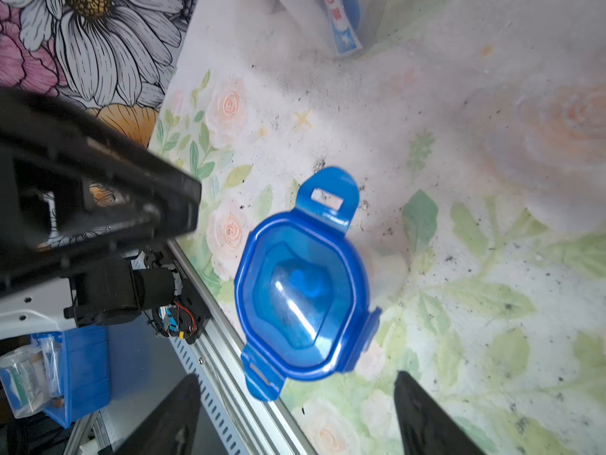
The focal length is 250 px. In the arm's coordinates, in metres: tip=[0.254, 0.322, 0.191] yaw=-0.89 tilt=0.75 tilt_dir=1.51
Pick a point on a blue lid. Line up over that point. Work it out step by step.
Blue lid: pixel (300, 281)
Spot straight below the gripper: (346, 344)
Error right in the picture ≈ -0.026 m
Error up in the picture ≈ 0.028 m
Picture right, in the arm's axes = (cos(yaw), sin(yaw)) = (cos(-0.89), sin(-0.89)) = (0.629, -0.777)
Picture up, in the arm's axes = (-sin(yaw), cos(yaw)) = (0.777, 0.629)
Move = error right × picture right + error up × picture up = -0.026 × (0.629, -0.777) + 0.028 × (0.777, 0.629) = (0.005, 0.038) m
Target = tip + move = (0.254, 0.322) + (0.005, 0.038) = (0.259, 0.360) m
Distance to move = √(0.005² + 0.038²) = 0.038 m
Lined up to begin with (within 0.02 m)? 0.038 ≥ 0.02, so no
